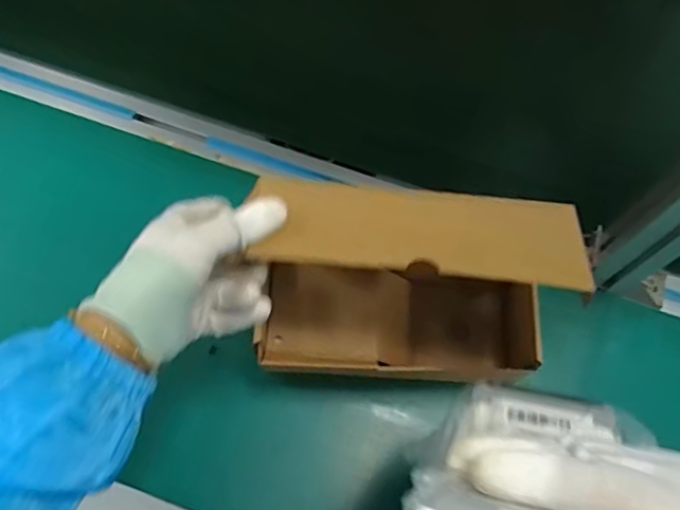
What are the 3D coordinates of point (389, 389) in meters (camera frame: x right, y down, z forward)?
(0.041, 0.112, 0.519)

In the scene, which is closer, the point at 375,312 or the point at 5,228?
the point at 375,312

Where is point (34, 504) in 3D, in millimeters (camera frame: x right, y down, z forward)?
(-149, 121, 305)

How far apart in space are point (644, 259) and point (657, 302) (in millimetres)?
94

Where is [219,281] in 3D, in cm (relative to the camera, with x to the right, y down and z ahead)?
(-7.9, 1.8, 41.0)

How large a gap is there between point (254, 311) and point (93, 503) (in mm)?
246

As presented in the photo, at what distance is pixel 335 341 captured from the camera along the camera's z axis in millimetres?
503

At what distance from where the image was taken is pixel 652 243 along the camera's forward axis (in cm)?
49.7

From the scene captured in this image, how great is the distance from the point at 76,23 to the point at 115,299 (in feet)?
2.75

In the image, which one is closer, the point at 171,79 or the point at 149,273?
the point at 149,273

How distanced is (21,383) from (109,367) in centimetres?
4.1

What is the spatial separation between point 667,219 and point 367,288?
0.769 feet

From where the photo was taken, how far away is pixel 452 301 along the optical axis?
22.48 inches

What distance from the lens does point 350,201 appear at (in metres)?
0.40

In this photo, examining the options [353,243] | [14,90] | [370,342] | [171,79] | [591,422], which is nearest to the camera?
[591,422]

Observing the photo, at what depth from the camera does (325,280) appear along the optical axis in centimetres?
52.2

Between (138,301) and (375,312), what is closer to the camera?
(138,301)

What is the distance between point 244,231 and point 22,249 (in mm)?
395

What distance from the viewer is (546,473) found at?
0.699 feet

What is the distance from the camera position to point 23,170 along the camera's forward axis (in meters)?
0.66

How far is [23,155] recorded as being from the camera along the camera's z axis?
0.66 meters

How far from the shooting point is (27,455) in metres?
0.29

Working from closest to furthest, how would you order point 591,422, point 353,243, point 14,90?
point 591,422 < point 353,243 < point 14,90
